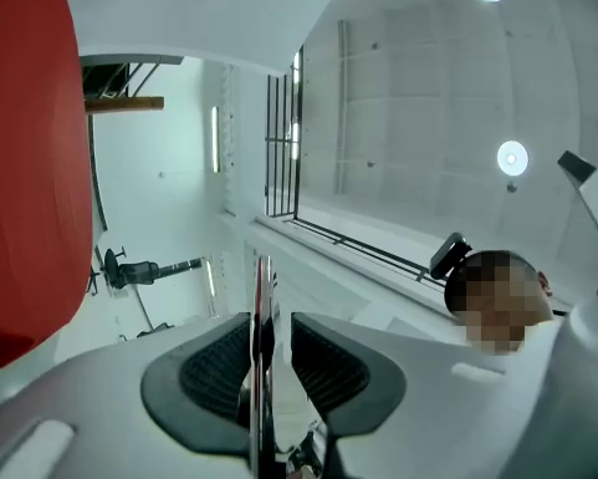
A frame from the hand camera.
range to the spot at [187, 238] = 144.1 in.
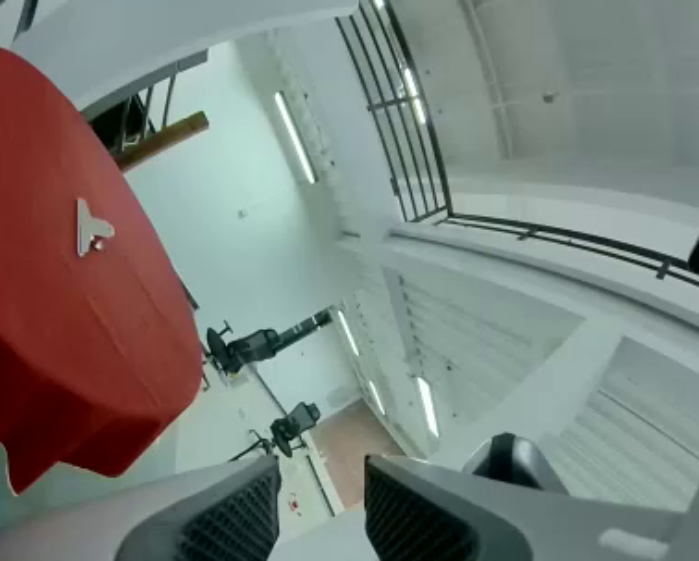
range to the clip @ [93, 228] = 18.0 in.
